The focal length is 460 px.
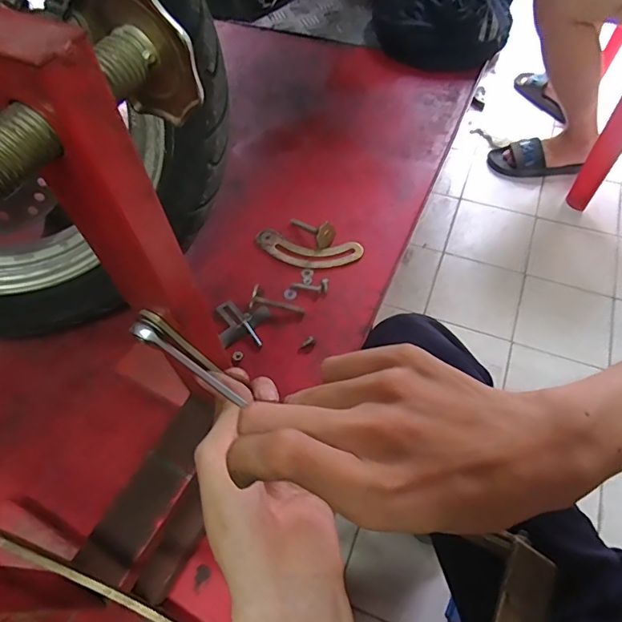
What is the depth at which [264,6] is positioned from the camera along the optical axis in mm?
510

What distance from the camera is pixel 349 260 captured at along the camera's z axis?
0.562 metres

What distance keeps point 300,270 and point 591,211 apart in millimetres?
1049

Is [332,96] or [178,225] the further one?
[332,96]

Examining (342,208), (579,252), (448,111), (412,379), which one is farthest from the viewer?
(579,252)

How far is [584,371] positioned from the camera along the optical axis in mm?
992

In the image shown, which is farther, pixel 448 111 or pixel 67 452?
pixel 448 111

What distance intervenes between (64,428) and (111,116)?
41.7cm

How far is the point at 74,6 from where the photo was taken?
0.173 meters

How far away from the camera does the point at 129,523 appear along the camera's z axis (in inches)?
12.31

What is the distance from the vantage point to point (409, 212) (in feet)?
1.967

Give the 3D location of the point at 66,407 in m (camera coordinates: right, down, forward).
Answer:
(-0.257, 0.101, 0.486)

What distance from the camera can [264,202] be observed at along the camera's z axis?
63.5 cm

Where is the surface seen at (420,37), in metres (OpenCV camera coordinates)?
(0.183, -0.457, 0.774)

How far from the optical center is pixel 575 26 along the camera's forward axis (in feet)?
3.329

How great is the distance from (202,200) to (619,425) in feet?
1.286

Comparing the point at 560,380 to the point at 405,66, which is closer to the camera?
the point at 405,66

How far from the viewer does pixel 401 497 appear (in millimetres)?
168

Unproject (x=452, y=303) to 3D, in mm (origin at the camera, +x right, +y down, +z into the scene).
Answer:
(335, -18, 1099)

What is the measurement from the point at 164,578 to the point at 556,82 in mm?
1348

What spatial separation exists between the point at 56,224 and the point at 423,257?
0.863 metres

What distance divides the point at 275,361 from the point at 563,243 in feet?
3.317

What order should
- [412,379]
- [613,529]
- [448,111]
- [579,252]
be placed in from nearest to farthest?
[412,379] < [448,111] < [613,529] < [579,252]
